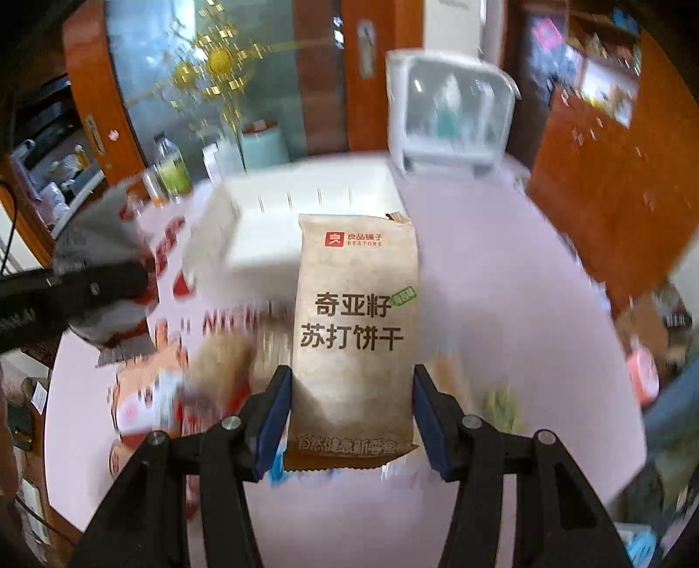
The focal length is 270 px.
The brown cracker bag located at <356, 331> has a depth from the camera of 11.3 cm.
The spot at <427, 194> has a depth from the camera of 52.0 cm.
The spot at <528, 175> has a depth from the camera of 206.2 cm.
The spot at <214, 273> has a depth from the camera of 30.2 cm.
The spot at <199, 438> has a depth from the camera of 6.7 cm.
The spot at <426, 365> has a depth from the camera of 28.3 cm.
